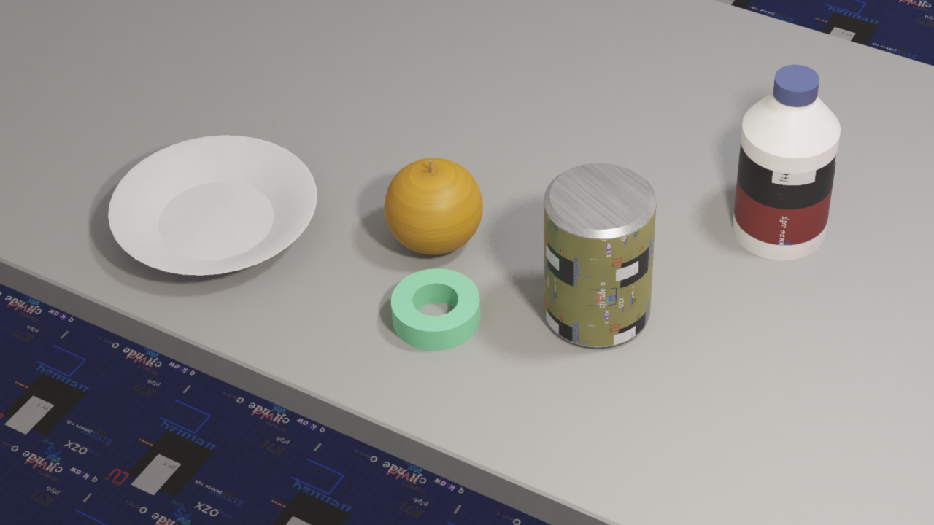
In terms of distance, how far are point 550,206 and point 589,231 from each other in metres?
0.034

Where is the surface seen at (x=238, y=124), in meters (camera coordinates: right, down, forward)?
(-0.180, -0.109, 1.428)

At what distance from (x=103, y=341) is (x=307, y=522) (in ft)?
1.366

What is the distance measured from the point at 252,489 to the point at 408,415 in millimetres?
1014

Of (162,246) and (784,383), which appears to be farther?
(162,246)

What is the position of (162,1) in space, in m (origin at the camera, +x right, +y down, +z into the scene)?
(-0.260, -0.223, 1.550)

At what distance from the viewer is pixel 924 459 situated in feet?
3.813

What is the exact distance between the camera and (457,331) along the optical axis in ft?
4.060

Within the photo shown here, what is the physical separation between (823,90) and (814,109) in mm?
212

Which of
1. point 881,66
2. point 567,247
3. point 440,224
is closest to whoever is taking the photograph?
point 567,247

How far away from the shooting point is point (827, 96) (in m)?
1.429

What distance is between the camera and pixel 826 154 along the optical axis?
1.238 m

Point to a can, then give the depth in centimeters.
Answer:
[598,254], 117.5 centimeters

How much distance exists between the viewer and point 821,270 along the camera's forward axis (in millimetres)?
1290

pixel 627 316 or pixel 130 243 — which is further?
pixel 130 243

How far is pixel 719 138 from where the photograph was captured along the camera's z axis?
1.397 meters

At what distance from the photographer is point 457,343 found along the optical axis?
4.085 feet

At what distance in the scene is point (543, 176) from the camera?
4.499ft
